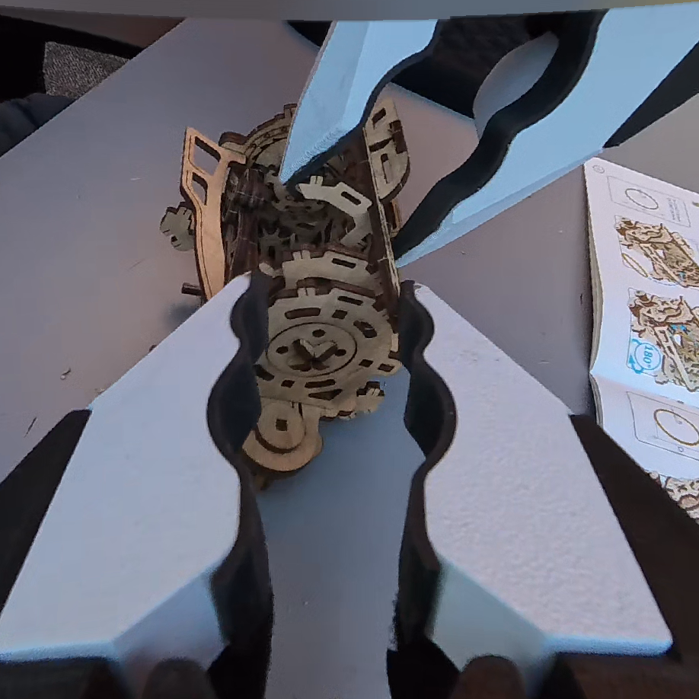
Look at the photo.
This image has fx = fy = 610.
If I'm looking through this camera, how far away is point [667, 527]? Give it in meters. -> 0.076 meters.
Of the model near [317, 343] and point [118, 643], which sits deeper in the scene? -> The model near [317, 343].
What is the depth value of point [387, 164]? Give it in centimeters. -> 18.3 centimeters.
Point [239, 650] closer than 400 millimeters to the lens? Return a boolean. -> True
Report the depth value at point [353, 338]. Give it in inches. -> 6.4 inches.
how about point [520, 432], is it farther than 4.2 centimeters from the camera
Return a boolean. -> True
